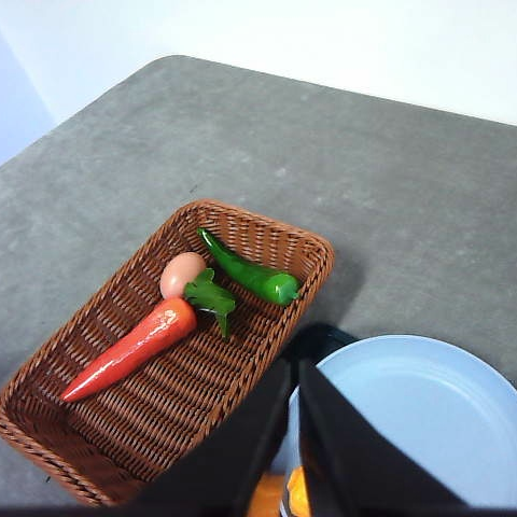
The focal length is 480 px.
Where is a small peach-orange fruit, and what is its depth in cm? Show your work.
Location: (183, 273)
Edges: (161, 295), (197, 253)
Apparent size = √((197 - 161)² + (295 - 253)²) = 55 px
True size ≈ 5.5 cm
Depth = focal length · true size / apparent size = 480 · 5.5 / 55 = 48.0 cm
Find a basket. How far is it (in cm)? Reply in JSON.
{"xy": [263, 221], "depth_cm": 50.3}
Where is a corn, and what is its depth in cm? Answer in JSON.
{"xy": [294, 499], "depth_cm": 35.6}
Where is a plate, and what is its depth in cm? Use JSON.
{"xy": [445, 421], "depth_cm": 39.8}
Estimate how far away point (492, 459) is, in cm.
37.3
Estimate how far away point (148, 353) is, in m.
0.45
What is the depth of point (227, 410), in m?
0.37
